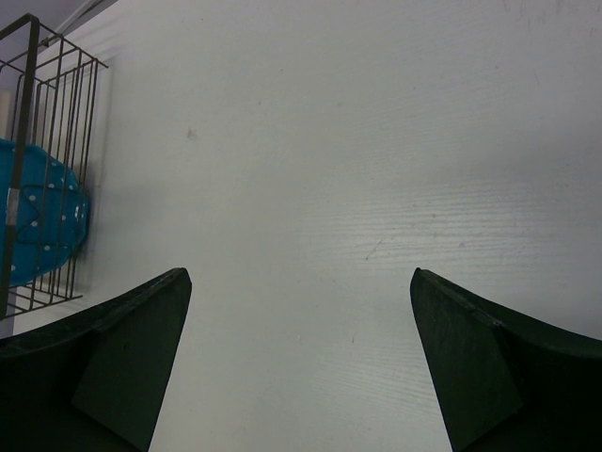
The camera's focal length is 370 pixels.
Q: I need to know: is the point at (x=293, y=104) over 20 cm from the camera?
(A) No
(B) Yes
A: B
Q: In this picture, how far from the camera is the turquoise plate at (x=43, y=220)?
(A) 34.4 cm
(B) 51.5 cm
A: B
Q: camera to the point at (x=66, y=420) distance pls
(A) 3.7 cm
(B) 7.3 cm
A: B
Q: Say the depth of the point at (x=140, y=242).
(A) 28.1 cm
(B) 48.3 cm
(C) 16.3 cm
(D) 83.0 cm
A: B
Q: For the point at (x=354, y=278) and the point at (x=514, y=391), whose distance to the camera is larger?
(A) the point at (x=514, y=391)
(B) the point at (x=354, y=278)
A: B
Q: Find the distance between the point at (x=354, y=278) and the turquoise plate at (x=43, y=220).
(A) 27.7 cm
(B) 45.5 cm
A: B
